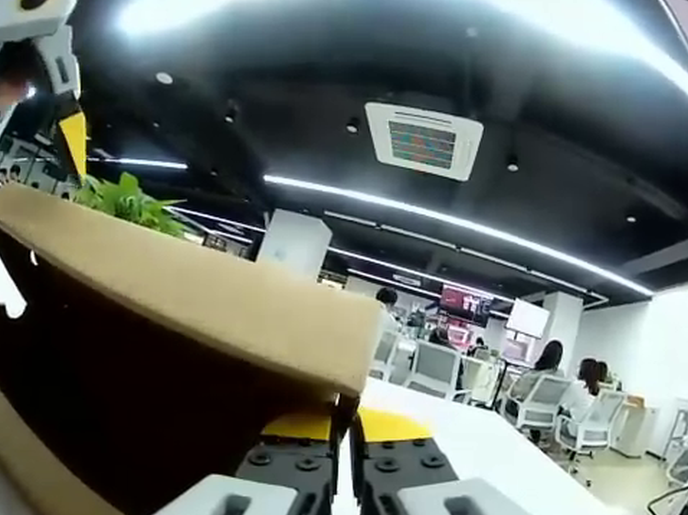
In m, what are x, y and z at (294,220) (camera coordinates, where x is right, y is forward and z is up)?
(-0.777, 4.714, 0.582)

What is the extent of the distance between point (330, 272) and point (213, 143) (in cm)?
259.7

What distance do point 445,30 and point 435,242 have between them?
336.9 cm

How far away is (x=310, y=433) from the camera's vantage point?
3.16 inches

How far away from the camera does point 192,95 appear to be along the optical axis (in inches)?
104.29

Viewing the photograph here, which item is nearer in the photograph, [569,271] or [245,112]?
[245,112]

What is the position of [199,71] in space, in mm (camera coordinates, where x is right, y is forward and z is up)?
(-1365, 2276, 1826)

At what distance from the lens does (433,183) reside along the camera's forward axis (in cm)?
321.4

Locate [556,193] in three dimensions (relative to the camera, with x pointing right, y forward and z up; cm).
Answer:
(221.3, 254.4, 68.9)

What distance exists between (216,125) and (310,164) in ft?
4.109

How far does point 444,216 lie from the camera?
3774 mm

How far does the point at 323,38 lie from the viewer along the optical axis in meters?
1.784

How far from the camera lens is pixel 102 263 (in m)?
0.084

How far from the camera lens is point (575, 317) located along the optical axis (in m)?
4.331

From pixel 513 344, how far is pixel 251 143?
3894 millimetres

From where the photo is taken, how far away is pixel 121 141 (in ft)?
12.402

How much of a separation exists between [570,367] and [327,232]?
5.073 m

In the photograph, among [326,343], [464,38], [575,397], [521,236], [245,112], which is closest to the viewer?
[326,343]

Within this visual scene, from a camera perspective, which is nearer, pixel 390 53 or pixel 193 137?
pixel 390 53

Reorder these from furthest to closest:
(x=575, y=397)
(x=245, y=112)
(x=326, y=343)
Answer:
(x=245, y=112) → (x=575, y=397) → (x=326, y=343)

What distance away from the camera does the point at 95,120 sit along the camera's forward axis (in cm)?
320.7

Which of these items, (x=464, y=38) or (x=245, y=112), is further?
(x=245, y=112)

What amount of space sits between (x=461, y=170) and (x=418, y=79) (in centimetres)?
107.8
